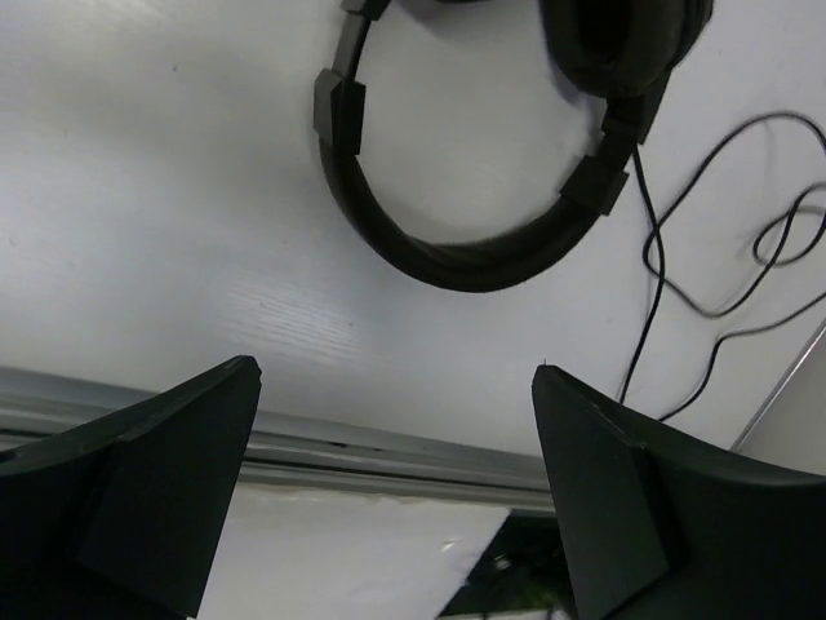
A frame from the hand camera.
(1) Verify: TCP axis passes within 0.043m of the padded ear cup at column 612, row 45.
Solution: no
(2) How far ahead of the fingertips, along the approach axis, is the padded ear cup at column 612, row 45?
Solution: About 14.8cm.
